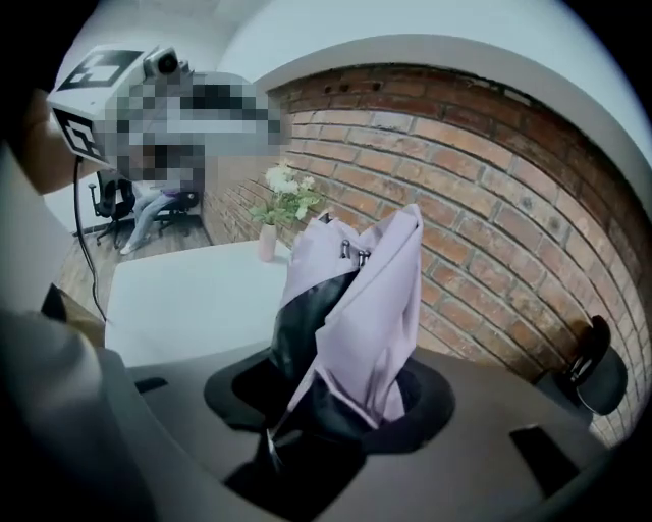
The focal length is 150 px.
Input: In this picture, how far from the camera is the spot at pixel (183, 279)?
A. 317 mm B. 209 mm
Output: A. 317 mm
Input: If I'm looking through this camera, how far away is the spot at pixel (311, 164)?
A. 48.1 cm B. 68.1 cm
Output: A. 48.1 cm
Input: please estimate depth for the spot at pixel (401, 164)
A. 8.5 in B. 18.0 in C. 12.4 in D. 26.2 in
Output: C. 12.4 in
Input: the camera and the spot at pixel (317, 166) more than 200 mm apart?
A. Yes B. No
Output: A. Yes
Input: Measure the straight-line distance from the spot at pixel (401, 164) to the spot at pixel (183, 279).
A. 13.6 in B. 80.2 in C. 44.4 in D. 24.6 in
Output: D. 24.6 in
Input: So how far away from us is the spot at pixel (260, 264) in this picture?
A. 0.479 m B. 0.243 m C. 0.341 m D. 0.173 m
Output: A. 0.479 m
